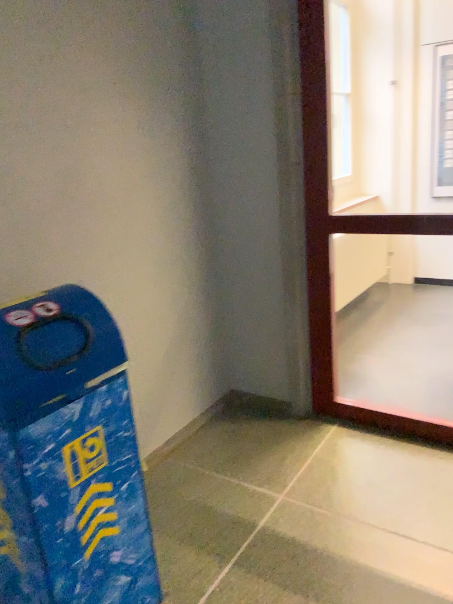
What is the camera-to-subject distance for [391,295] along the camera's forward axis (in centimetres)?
484

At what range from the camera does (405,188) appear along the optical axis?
474 centimetres

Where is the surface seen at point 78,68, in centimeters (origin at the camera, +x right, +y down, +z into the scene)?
(-56, -86, 190)

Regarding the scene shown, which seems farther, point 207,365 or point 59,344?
point 207,365

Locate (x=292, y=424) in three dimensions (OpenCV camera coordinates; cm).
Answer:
(36, 70, 271)

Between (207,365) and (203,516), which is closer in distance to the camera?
(203,516)

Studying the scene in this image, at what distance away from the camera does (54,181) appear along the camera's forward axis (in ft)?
6.11

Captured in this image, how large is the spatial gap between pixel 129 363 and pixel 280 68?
1.51 meters

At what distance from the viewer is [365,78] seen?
15.1 feet

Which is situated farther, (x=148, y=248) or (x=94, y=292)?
(x=148, y=248)

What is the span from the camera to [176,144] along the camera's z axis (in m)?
2.46

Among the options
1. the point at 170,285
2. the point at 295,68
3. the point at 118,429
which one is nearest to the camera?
the point at 118,429

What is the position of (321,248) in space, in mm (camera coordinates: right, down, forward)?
(459, -229, 2418)

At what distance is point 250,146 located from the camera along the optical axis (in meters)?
2.47

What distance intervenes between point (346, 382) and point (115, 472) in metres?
1.88

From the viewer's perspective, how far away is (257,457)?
244cm

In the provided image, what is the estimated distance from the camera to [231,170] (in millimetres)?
2562

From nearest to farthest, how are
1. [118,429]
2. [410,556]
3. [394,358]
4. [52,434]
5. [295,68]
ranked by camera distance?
[52,434], [118,429], [410,556], [295,68], [394,358]

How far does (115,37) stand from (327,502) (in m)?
2.10

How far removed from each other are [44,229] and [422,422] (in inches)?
76.9

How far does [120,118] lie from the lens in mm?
2113

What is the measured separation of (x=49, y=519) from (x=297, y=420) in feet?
5.52

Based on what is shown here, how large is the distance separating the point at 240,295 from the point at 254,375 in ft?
1.56
